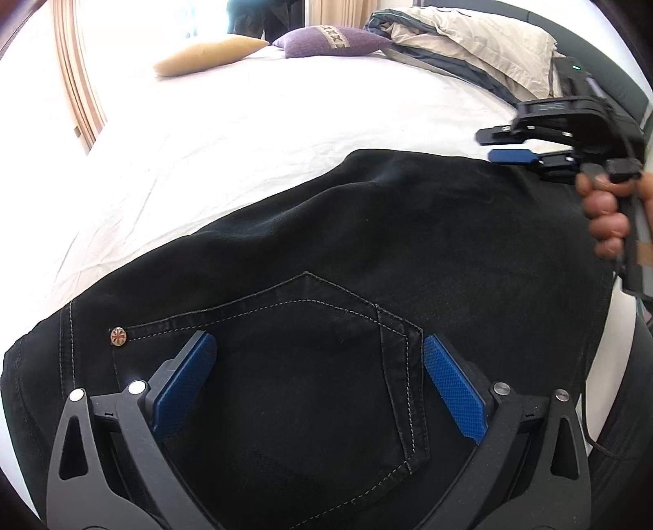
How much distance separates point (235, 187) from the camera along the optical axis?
276 millimetres

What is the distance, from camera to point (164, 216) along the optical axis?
24.9 centimetres

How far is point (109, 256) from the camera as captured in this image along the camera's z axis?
0.703ft

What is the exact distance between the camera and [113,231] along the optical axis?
23.6 cm

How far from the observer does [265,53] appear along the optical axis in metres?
0.741

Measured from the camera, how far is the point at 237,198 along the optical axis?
0.265 m

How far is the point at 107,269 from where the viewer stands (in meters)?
0.205

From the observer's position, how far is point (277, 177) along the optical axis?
28.8cm
